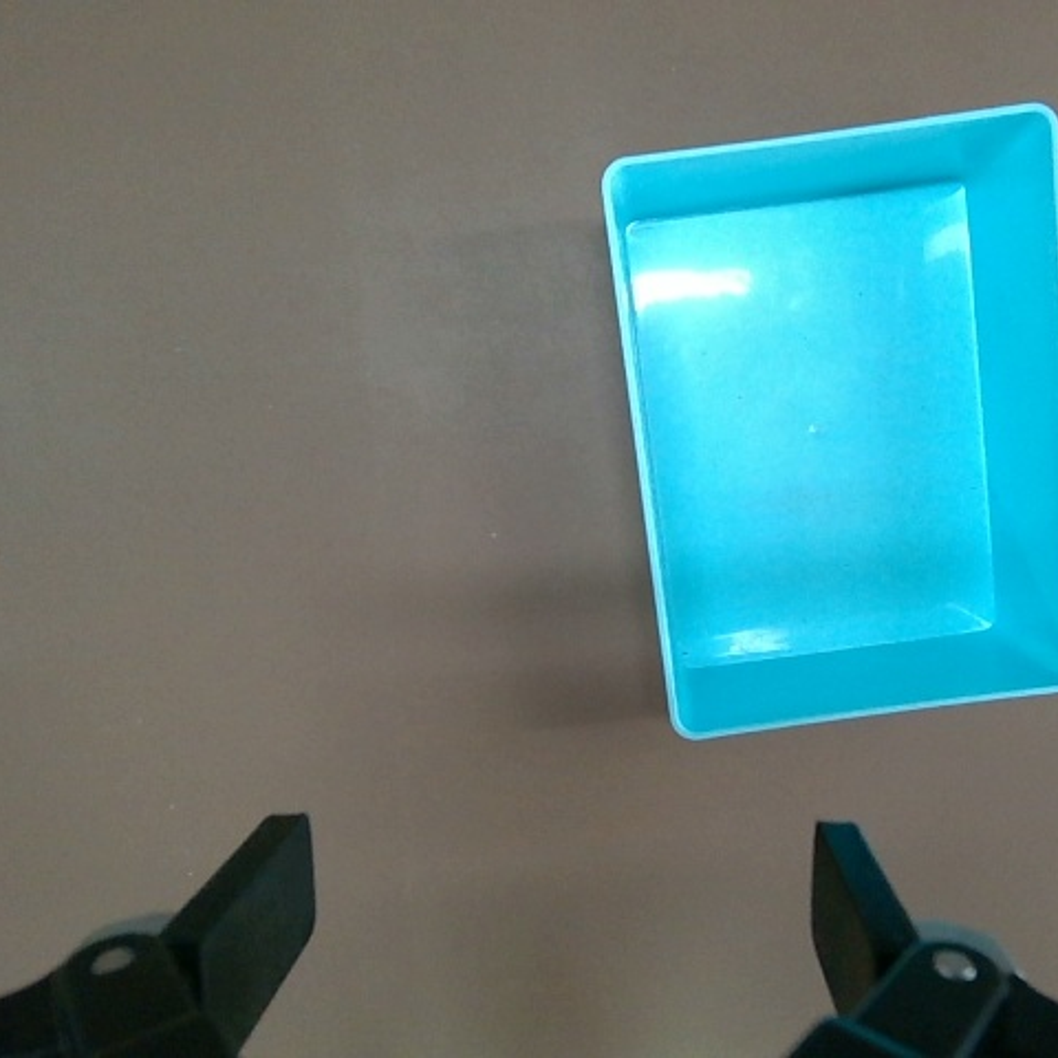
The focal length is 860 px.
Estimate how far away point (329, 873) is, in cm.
59.9
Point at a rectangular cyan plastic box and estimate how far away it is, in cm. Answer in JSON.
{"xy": [845, 298], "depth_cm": 54.4}
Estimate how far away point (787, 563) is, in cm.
56.8
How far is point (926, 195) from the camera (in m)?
0.53
